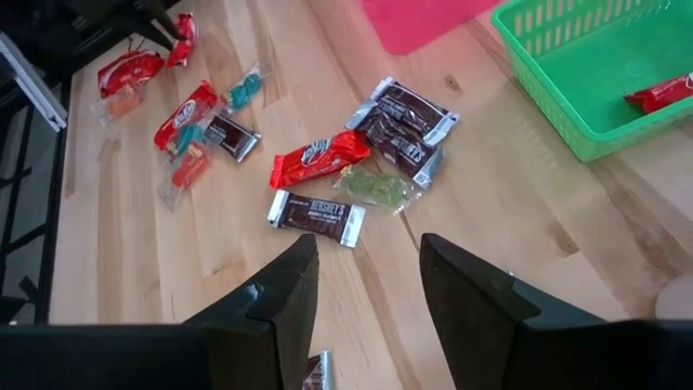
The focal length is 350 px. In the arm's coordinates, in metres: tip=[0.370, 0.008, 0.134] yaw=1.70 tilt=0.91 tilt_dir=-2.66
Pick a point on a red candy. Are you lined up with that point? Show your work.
Red candy: at (319, 157)
Going straight down, the gripper lands at: (449, 313)
Error right in the picture ≈ -0.081 m
Error up in the picture ≈ 0.119 m
Picture right, in the arm's axes = (cos(yaw), sin(yaw)) = (cos(1.70), sin(1.70)) = (-0.129, 0.992)
Picture up, in the arm's axes = (-sin(yaw), cos(yaw)) = (-0.992, -0.129)
Move = error right · picture right + error up · picture up = -0.081 · (-0.129, 0.992) + 0.119 · (-0.992, -0.129) = (-0.108, -0.096) m
Goal = tip + move = (0.370, 0.008) + (-0.108, -0.096) = (0.262, -0.088) m
Distance to move = √((-0.108)² + (-0.096)²) = 0.144 m
Lined up (within 0.02 m)? 0.144 ≥ 0.02, so no
